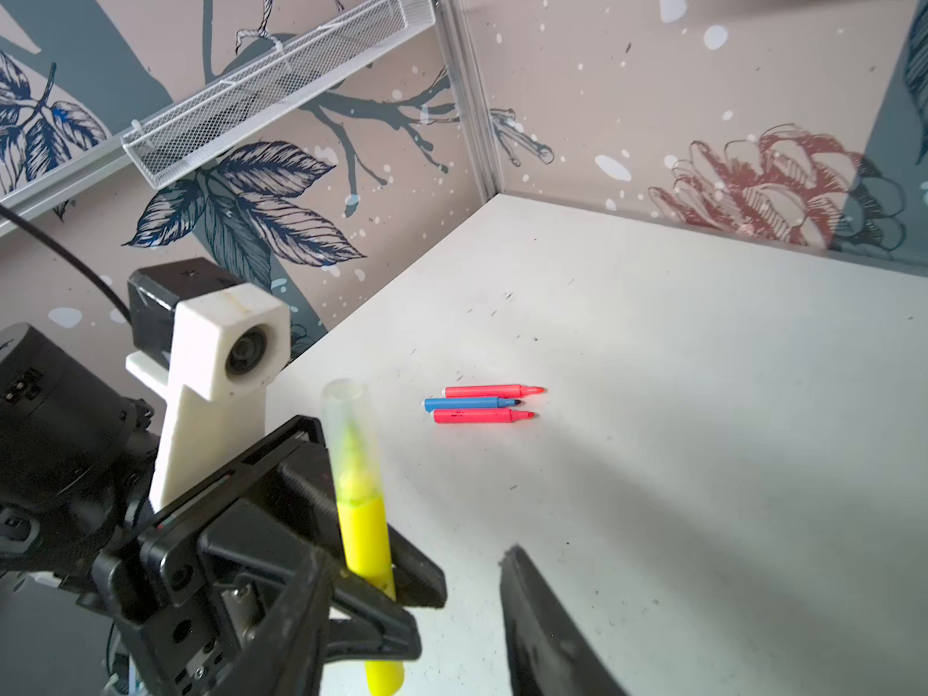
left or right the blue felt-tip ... Right.
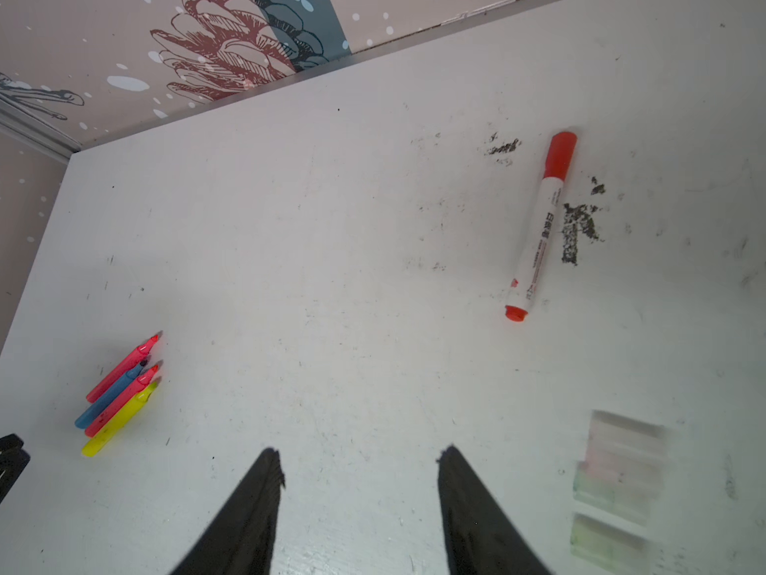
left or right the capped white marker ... Right.
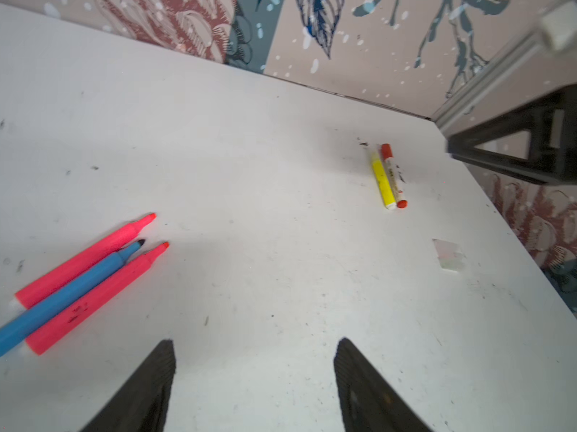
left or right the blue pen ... Left.
